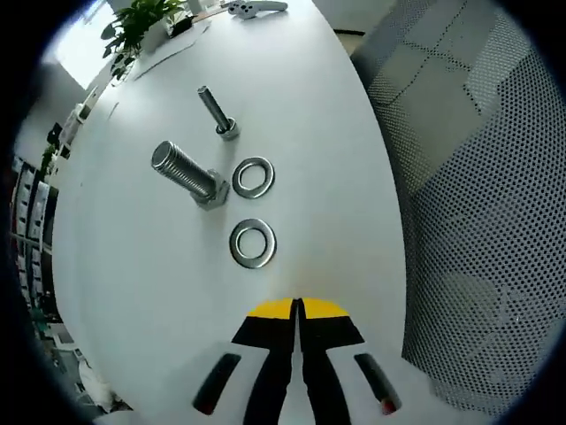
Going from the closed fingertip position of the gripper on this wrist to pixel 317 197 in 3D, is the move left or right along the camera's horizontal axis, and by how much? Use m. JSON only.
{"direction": "right", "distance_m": 0.021}

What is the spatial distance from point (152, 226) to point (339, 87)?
24.8cm

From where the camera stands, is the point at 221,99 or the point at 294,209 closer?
the point at 294,209

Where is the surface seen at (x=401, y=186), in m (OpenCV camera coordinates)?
(0.101, -0.027, 0.154)

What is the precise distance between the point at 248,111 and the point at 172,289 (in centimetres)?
19.1

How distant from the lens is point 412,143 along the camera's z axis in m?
0.15

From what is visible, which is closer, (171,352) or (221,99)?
(171,352)

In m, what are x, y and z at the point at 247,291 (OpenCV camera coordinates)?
(-0.036, 0.058, 0.131)

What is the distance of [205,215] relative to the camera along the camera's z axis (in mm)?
149

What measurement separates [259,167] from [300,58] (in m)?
0.18

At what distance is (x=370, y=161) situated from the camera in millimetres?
143

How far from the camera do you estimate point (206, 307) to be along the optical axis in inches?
5.17

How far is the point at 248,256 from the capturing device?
0.14m

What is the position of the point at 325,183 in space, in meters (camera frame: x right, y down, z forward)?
(0.025, -0.025, 0.143)

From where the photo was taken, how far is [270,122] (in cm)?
16.2

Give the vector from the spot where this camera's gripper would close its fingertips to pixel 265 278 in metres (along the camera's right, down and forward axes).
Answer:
(-0.018, -0.004, 0.008)

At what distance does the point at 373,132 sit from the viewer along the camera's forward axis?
0.15 metres

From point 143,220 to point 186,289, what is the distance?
0.10 metres

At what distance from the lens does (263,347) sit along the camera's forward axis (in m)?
0.06

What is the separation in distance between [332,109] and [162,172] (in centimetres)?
15.6

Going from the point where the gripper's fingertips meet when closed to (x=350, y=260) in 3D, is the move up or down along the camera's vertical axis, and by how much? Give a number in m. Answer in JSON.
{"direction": "up", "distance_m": 0.018}

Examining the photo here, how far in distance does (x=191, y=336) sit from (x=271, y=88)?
10.49 inches

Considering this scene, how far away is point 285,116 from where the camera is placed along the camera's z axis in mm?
162

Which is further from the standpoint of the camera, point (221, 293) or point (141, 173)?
point (141, 173)

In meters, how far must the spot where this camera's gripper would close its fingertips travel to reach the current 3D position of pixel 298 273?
0.01
